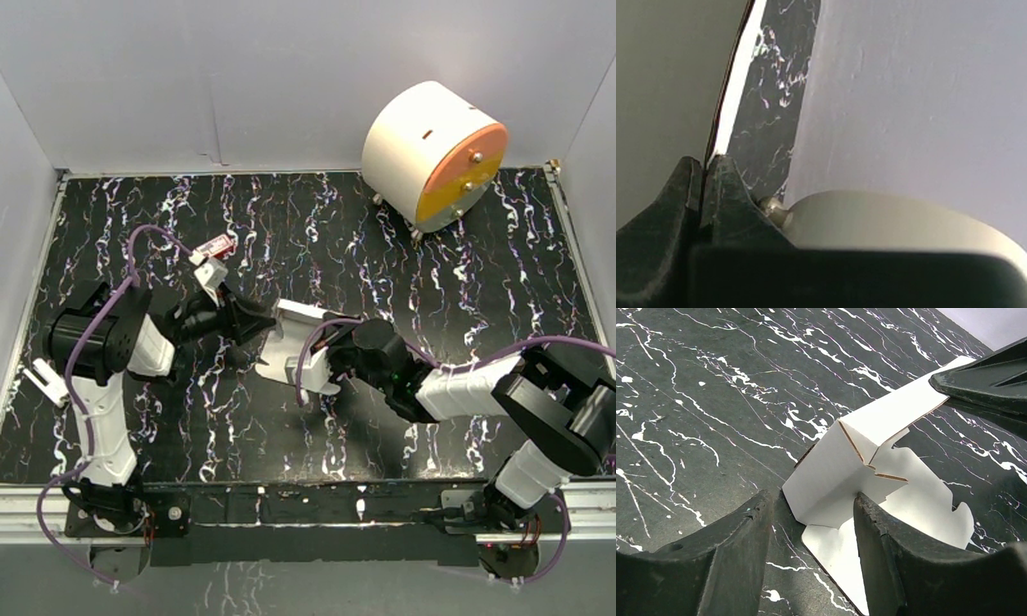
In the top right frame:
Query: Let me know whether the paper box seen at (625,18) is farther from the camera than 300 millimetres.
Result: Nope
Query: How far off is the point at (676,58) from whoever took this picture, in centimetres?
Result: Roughly 16.4 centimetres
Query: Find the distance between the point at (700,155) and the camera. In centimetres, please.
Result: Roughly 15.6 centimetres
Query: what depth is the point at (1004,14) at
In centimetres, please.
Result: Roughly 54.7 centimetres
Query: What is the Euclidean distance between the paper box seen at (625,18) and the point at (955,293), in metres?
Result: Roughly 0.160 metres
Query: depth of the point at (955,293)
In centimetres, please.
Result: Roughly 3.5 centimetres
